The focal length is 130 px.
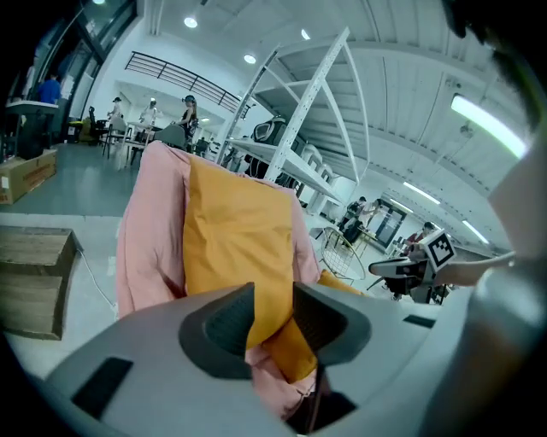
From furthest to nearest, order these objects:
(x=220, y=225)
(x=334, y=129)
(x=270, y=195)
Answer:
(x=334, y=129) → (x=270, y=195) → (x=220, y=225)

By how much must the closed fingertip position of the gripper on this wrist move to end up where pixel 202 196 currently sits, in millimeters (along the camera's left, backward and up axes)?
(156, -139, 106)

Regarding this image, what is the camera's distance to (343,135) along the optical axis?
30.29 inches

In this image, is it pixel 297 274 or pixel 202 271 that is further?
pixel 297 274

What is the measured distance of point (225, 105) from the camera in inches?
153.17

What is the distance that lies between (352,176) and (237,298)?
205.3cm

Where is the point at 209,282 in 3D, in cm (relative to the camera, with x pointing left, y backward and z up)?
(12.6, -22.6, -12.2)

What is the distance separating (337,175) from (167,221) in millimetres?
2397

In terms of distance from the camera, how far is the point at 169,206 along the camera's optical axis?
0.827 feet

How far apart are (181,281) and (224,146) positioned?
899mm

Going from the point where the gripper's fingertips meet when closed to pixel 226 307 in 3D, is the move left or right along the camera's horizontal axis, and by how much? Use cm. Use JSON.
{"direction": "left", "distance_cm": 3.5}

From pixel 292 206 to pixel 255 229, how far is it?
11.94 inches

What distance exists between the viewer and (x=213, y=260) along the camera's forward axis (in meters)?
0.238

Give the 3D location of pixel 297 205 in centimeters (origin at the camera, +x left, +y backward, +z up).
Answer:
(-11.7, -60.8, 7.8)

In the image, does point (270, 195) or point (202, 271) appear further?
point (270, 195)

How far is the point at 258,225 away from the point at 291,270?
0.641ft

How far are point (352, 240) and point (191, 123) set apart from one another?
15.597 ft

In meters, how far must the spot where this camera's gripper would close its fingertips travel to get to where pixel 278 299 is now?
0.281

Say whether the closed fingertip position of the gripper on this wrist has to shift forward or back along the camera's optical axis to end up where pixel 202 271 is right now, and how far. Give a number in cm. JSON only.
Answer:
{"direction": "forward", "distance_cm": 11.7}

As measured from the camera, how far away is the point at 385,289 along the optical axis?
1.985 metres

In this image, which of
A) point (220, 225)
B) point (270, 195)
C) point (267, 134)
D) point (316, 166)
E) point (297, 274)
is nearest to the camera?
point (220, 225)

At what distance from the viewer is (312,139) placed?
3.915ft

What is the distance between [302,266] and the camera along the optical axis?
49.6 cm

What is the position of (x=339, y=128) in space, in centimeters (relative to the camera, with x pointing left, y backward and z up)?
(-45.1, -70.9, 63.6)

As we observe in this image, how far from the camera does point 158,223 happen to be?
21.9 cm

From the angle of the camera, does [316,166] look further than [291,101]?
Yes

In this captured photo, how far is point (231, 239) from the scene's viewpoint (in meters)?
0.272
